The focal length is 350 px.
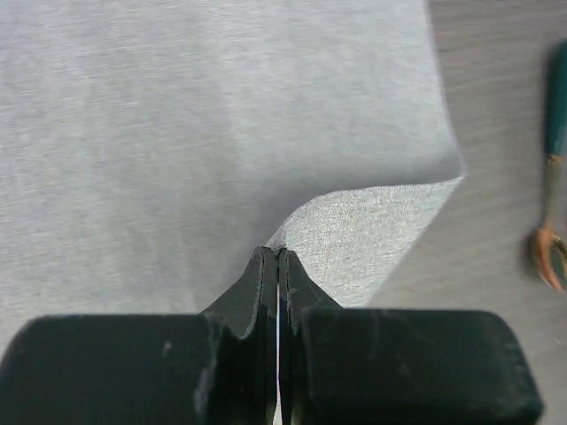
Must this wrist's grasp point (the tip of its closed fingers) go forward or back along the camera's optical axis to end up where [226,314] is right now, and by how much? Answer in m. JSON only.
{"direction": "back", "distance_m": 0.071}

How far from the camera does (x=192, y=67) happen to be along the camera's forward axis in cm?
21.3

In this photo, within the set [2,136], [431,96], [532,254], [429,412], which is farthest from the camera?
[532,254]

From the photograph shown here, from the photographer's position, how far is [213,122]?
8.56 inches

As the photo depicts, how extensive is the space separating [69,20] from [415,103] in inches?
8.74

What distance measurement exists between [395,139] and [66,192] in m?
0.212

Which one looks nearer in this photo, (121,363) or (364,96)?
(121,363)

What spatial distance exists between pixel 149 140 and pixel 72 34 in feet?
0.240

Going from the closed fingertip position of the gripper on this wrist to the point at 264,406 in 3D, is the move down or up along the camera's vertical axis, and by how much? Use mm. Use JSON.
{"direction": "down", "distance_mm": 23}

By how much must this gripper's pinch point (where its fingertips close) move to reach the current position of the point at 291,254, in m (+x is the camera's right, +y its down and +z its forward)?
(0.006, -0.003, -0.018)

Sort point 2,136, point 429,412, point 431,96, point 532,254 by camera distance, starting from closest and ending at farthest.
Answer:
1. point 429,412
2. point 2,136
3. point 431,96
4. point 532,254

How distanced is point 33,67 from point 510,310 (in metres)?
0.359

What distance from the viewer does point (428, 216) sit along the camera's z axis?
0.229 m

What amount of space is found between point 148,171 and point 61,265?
0.248 feet

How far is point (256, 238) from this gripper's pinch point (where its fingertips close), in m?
0.077

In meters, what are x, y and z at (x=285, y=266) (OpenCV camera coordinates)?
(0.000, 0.018, 0.116)

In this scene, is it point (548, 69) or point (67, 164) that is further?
point (548, 69)

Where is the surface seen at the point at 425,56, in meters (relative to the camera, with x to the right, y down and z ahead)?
(0.098, -0.110, 0.240)

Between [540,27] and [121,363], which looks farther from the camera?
[540,27]

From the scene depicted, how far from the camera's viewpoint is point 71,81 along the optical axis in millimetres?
201

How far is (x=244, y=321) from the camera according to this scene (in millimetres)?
73

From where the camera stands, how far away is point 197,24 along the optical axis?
0.212 metres

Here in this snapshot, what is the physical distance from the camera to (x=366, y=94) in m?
0.234

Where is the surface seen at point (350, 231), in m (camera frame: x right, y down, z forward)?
(0.039, 0.010, 0.207)

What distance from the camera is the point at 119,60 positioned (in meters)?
0.205

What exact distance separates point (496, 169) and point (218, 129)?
202 mm

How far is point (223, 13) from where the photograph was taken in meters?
0.215
